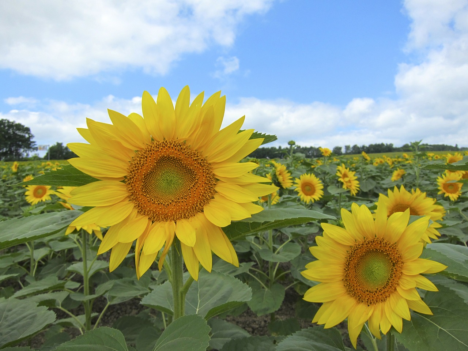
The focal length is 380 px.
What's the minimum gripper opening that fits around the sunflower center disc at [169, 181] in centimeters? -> 8.1 cm
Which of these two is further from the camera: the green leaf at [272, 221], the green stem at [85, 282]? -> The green stem
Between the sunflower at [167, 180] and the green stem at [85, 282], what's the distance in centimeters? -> 48.0 cm
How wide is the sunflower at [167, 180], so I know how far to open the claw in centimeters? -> 18.4 cm
